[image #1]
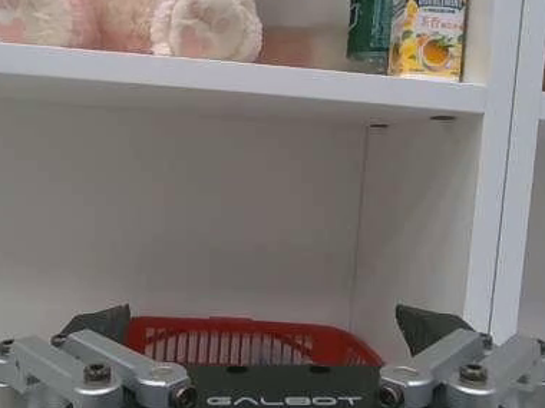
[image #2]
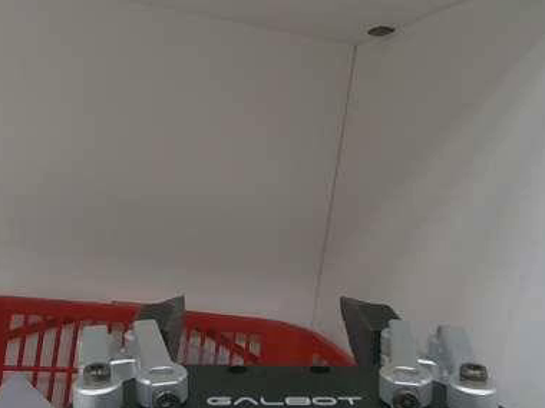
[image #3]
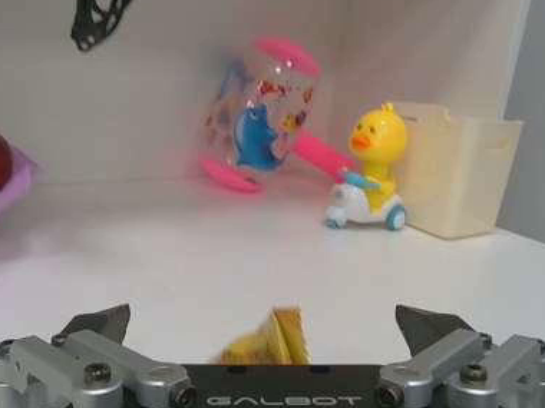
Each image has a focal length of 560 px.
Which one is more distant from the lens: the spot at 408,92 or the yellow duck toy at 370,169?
spot at 408,92
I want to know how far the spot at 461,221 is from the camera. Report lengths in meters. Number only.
0.584
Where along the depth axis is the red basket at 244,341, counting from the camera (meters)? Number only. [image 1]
0.586
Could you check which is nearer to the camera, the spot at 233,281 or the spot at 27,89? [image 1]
spot at 27,89
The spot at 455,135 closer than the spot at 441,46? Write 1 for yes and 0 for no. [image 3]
1
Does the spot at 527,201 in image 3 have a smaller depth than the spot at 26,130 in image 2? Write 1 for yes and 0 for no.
0
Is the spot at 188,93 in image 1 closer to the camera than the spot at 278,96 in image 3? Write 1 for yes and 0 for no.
1
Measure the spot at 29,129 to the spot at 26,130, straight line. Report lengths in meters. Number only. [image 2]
0.002
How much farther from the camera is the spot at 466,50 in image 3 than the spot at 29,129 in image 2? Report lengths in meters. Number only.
0.292
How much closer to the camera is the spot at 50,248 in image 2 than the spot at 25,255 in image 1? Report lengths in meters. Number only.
0.173
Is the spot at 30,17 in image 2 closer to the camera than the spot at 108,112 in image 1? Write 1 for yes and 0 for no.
1
